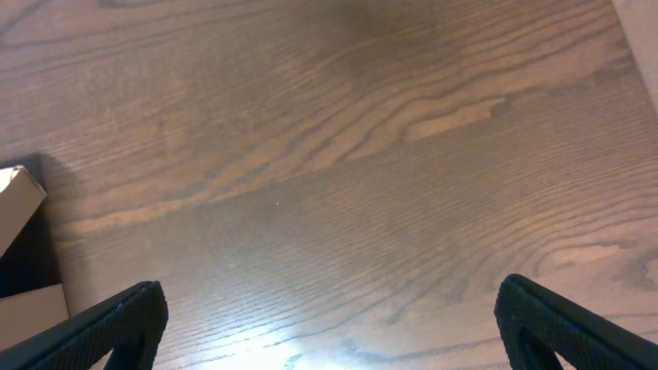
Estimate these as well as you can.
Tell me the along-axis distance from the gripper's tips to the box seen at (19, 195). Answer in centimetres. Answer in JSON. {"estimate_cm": 21.9}
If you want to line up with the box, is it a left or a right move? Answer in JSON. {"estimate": "left"}
